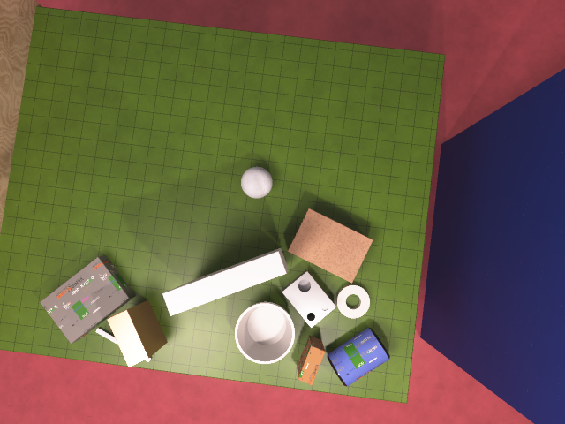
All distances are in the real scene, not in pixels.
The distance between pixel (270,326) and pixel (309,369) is 13.8 cm.
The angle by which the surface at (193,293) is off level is 0 deg.
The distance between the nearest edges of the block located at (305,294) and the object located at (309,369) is 2.4 cm.
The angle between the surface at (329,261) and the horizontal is 0 deg.
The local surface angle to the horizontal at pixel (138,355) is 0 deg.
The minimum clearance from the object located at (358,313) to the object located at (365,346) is 2.7 cm.
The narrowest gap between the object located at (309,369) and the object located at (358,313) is 7.2 cm.
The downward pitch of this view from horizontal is 87 deg.
